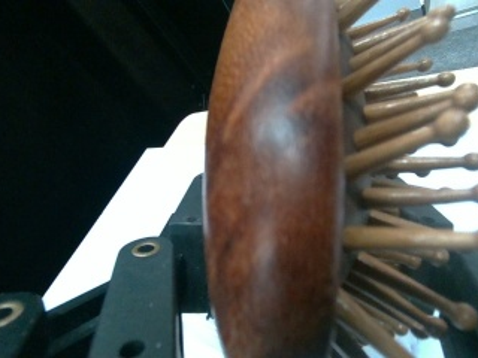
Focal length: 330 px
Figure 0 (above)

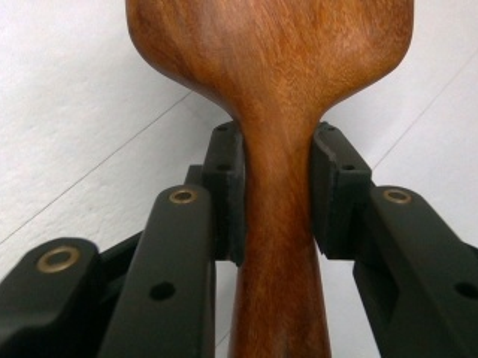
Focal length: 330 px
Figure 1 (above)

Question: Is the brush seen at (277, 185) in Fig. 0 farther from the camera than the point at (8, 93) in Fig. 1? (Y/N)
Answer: N

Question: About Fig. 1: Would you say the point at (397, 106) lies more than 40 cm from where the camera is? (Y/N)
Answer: N

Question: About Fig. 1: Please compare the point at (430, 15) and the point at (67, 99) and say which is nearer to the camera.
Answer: point at (67, 99)

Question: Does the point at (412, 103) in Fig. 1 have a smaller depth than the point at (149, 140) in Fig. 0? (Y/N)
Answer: Y

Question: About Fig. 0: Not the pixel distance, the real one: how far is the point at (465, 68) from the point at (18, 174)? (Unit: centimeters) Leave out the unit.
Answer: 159.0

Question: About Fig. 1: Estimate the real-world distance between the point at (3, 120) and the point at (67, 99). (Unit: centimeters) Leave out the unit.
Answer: 2.9

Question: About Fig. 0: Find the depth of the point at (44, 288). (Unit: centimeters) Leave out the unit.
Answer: 112.5

